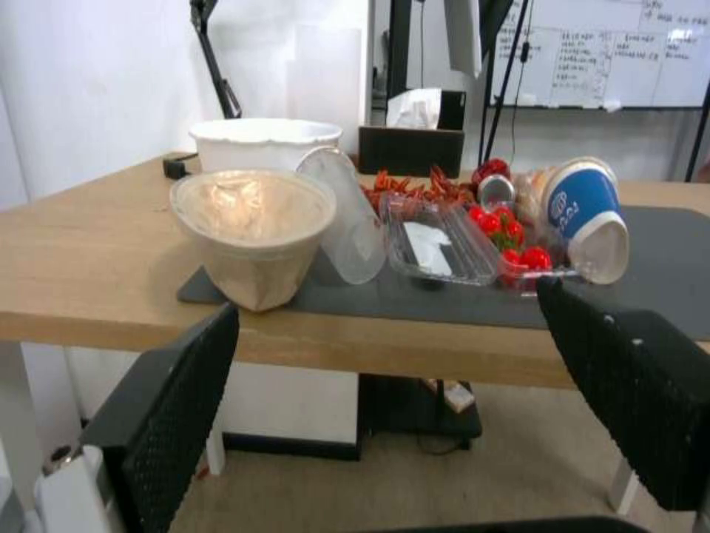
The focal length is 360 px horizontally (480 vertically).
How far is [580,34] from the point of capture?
2299 millimetres

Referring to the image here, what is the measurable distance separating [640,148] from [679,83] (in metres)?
0.45

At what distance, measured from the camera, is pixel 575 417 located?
4.434 ft

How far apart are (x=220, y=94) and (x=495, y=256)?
2.045 feet

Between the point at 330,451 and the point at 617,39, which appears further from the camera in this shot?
the point at 617,39

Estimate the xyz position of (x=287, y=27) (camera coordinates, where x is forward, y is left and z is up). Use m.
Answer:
(0.801, 0.151, 0.418)

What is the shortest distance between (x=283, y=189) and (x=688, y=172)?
137.51 inches

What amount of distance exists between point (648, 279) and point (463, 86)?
2.40 meters

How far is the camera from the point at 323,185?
0.36m

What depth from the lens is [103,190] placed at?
0.60m

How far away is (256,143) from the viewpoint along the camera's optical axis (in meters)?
0.44

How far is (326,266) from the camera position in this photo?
38.9cm

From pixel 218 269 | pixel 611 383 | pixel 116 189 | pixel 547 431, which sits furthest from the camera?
pixel 547 431

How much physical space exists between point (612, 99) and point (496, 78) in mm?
817

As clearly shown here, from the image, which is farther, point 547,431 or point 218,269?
point 547,431

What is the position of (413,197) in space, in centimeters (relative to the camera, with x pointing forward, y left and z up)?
(52.0, -8.4, 8.4)

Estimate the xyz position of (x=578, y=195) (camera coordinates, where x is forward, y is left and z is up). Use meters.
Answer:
(0.404, -0.253, 0.068)

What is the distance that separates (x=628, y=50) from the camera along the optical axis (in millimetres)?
2332

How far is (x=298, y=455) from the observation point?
3.814 feet

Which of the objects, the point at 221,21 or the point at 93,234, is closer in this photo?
the point at 93,234

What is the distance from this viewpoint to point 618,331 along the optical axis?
3.30 inches

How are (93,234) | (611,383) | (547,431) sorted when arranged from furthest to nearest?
(547,431), (93,234), (611,383)

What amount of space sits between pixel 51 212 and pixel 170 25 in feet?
1.57
